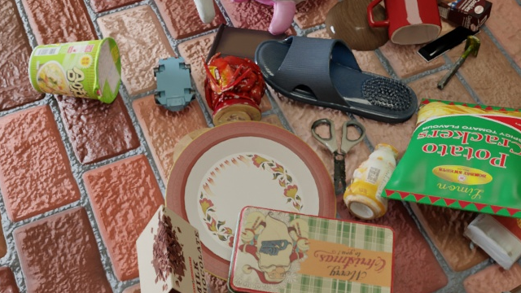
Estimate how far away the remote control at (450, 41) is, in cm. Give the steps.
Edges: (421, 56), (469, 29)
True span parallel to the image plane ≈ 9.3 cm
Span in pixels = √((469 - 421)² + (56 - 29)²) = 55 px
Focal length ≈ 750 px
Distance from the camera = focal length × true span / span in pixels = 750 × 9.3 / 55 = 126.8 cm
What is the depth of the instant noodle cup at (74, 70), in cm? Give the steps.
Edges: (28, 69), (121, 69)
True span parallel to the image plane ≈ 13.7 cm
Span in pixels = 121 - 28 = 93 px
Distance from the camera = focal length × true span / span in pixels = 750 × 13.7 / 93 = 110.5 cm
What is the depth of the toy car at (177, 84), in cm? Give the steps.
Edges: (174, 57), (174, 111)
True span parallel to the image plane ≈ 8.2 cm
Span in pixels = 111 - 57 = 54 px
Distance from the camera = focal length × true span / span in pixels = 750 × 8.2 / 54 = 113.9 cm
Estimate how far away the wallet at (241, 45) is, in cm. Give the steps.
Edges: (214, 38), (286, 37)
True span parallel to the image plane ≈ 11.6 cm
Span in pixels = √((286 - 214)² + (38 - 37)²) = 72 px
Distance from the camera = focal length × true span / span in pixels = 750 × 11.6 / 72 = 120.8 cm
